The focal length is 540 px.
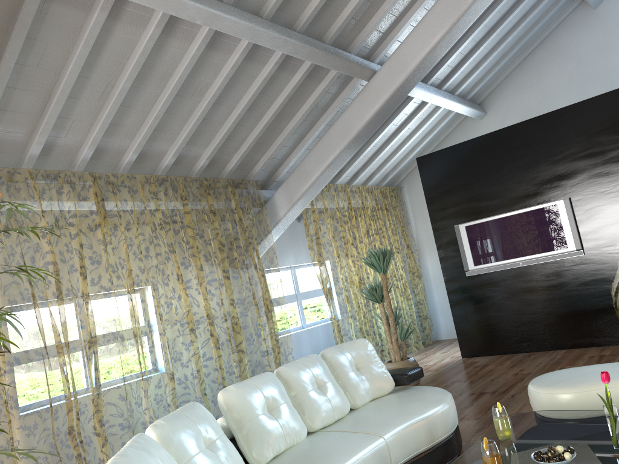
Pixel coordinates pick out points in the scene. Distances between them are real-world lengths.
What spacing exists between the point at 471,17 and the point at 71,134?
369 centimetres

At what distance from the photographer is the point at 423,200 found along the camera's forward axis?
28.6 feet

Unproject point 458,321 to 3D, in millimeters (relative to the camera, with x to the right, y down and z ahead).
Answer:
(1860, 1121, 6691)

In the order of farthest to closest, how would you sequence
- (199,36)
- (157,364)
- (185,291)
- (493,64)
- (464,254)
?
(185,291) > (157,364) > (493,64) > (464,254) > (199,36)

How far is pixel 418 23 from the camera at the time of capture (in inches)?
202

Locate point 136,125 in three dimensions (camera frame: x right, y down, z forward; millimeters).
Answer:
(-1484, -918, 4611)

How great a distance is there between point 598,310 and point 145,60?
5104 millimetres

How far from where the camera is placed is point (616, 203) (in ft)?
18.3

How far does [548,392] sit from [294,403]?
1.53 m

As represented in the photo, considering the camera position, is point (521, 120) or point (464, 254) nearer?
point (464, 254)

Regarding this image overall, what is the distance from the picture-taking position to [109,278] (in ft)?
29.9

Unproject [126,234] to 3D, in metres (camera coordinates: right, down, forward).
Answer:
(-3.18, 0.05, 9.29)

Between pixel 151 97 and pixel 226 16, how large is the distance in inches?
40.6

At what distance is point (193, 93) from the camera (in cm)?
468

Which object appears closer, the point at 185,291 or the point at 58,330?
the point at 58,330

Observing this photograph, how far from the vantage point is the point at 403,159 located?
27.4 ft

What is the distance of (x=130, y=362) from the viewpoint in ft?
29.2

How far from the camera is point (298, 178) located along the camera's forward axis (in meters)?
6.11

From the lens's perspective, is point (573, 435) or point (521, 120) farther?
point (521, 120)

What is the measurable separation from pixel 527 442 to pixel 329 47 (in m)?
3.73

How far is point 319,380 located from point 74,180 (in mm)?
7460

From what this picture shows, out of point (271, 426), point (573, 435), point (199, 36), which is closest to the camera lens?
point (573, 435)

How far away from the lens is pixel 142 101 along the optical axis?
4.42 metres
